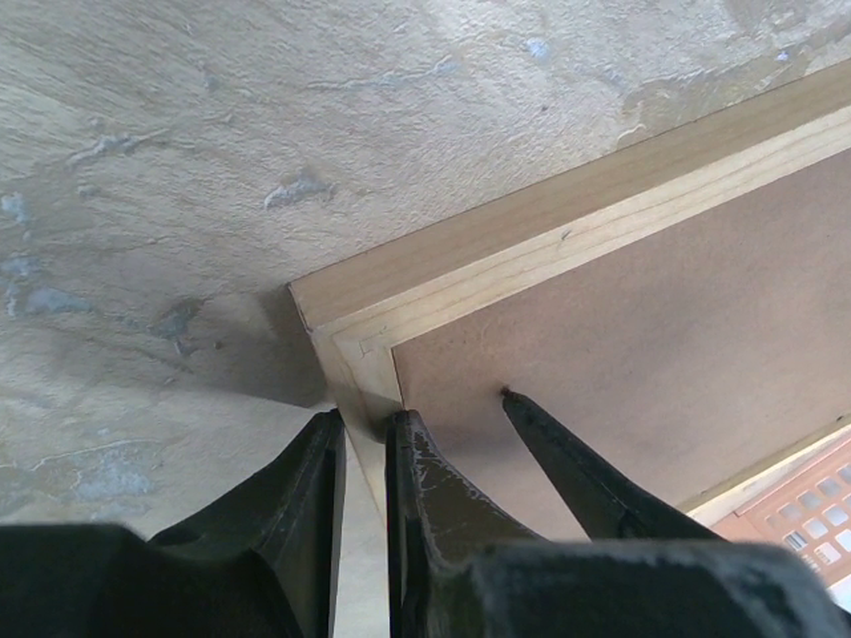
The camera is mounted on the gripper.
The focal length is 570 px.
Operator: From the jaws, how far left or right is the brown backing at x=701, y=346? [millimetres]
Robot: right 121
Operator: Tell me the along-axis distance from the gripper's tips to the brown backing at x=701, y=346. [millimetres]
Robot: 55
